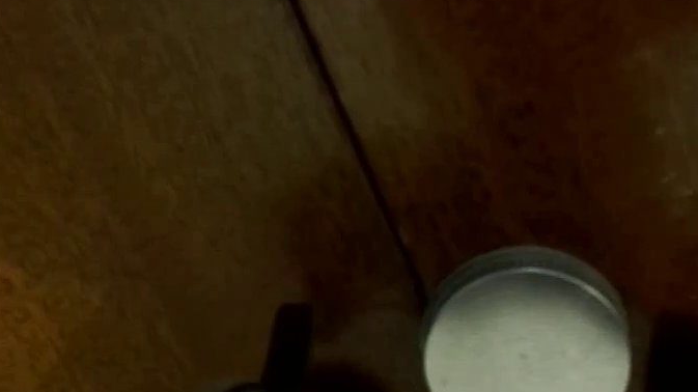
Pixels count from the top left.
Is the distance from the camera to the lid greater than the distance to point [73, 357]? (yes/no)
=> no
